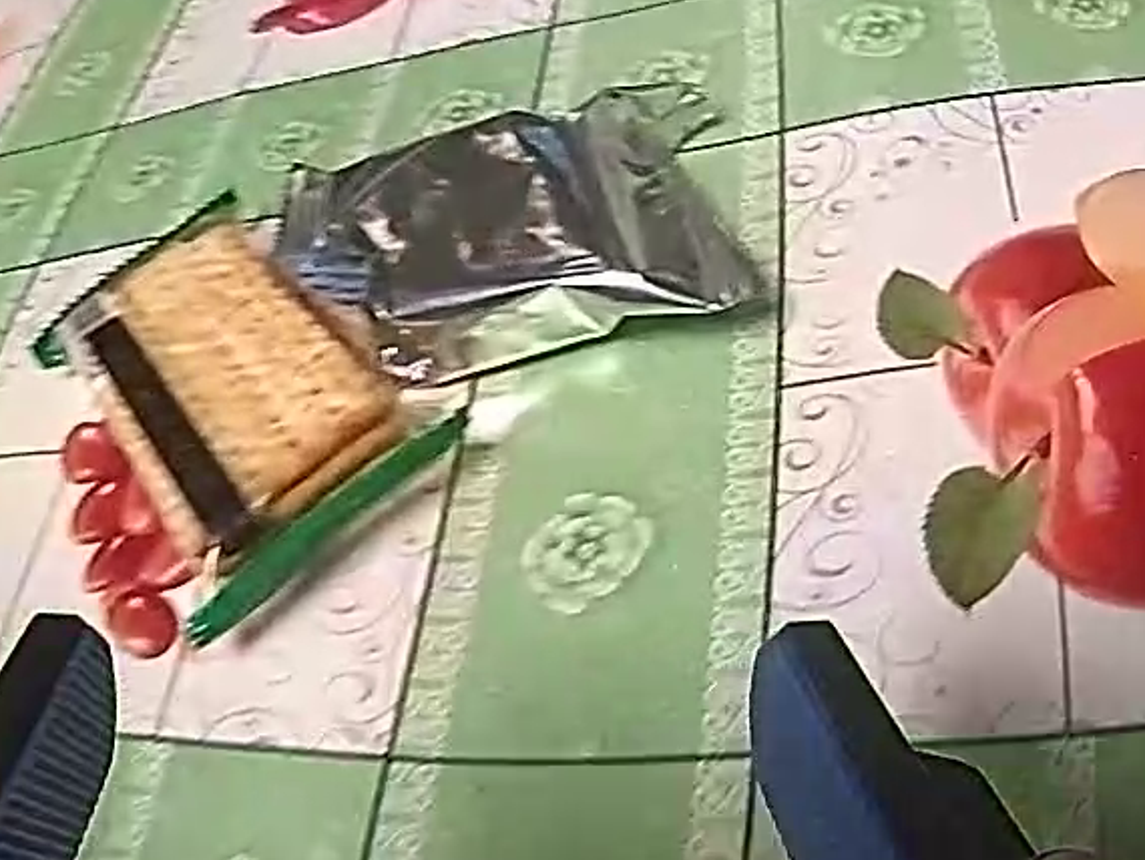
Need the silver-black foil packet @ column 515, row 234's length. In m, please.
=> ~0.078 metres
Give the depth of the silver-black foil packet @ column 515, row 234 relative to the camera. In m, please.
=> ~0.229 metres
